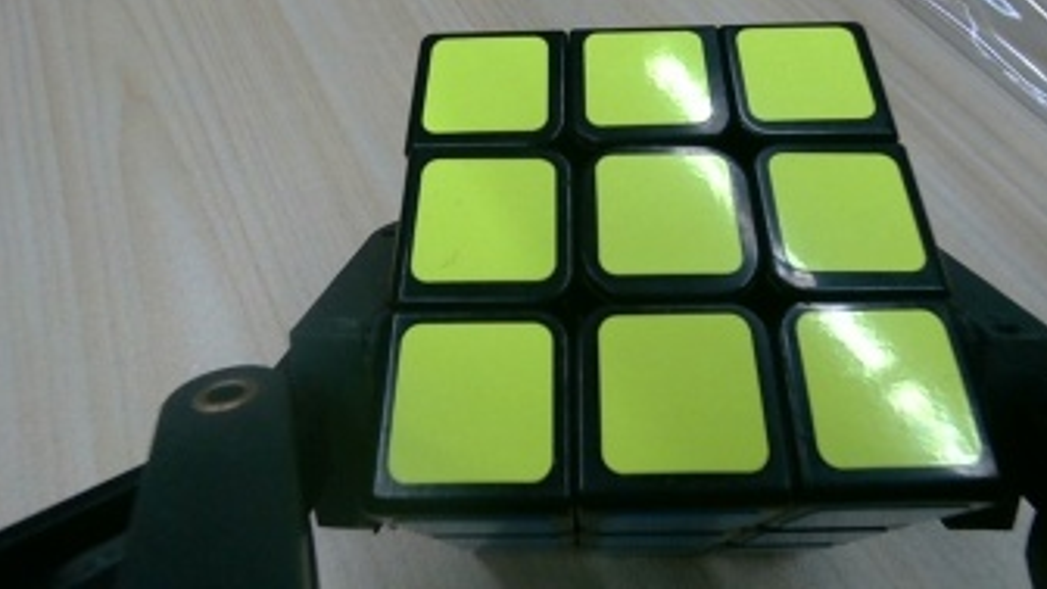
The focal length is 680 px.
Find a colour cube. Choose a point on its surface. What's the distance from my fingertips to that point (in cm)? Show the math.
Where the fingertips would meet: at (635, 254), depth: about 11.2 cm
Colour cube: at (677, 381), depth: about 5.9 cm
Ahead = object depth - fingertip depth = 5.9 - 11.2 = -5.3 cm
Right of the fingertips: about 0.0 cm
Down from the fingertips: about 0.8 cm
Total distance = sqrt(ahead^2 + right^2 + down^2) = sqrt((-5.3)^2 + 0.0^2 + 0.8^2) = 5.4 cm
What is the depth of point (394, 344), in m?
0.063
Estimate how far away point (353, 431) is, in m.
0.065
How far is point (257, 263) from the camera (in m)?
0.134
